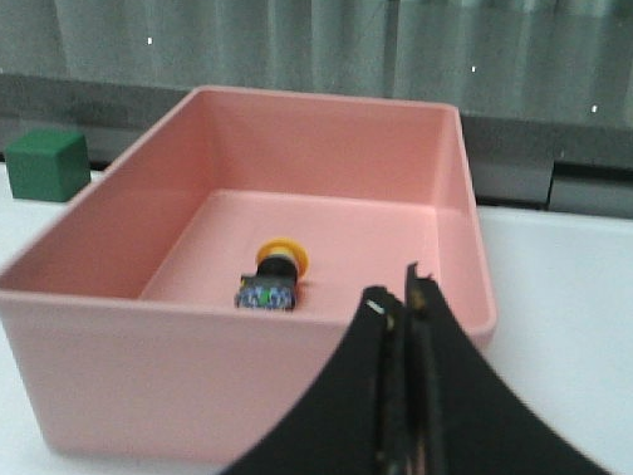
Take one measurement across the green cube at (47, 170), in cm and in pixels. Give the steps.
Physical span: about 6.6 cm
Opposite edges: (47, 130), (47, 200)
Apparent span = 200 - 130 = 70 px
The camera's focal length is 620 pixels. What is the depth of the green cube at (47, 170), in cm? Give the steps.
Depth = focal length * physical span / apparent span = 620 * 6.6 / 70 = 58.5 cm
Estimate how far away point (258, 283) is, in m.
0.413
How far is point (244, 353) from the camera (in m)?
0.292
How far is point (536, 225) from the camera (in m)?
0.586
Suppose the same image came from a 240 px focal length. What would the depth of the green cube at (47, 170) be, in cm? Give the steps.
Depth = focal length * physical span / apparent span = 240 * 6.6 / 70 = 22.6 cm
